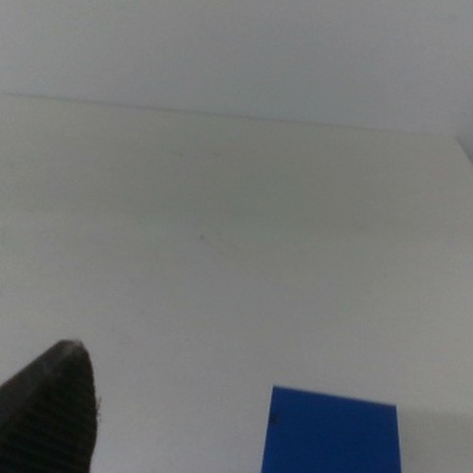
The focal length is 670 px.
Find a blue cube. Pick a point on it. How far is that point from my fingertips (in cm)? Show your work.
Where the fingertips would meet: pixel (301, 383), depth ≈ 11.9 cm
Blue cube: pixel (333, 431), depth ≈ 25.5 cm
Forward = object depth - fingertip depth = 25.5 - 11.9 = 13.6 cm
Right of the fingertips ≈ 2.0 cm
Down from the fingertips ≈ 5.4 cm
Distance = √(forward² + right² + down²) = √(13.6² + 2.0² + 5.4²) = 14.8 cm
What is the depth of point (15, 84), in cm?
64.0
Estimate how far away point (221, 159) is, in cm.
56.7
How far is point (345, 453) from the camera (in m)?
0.247
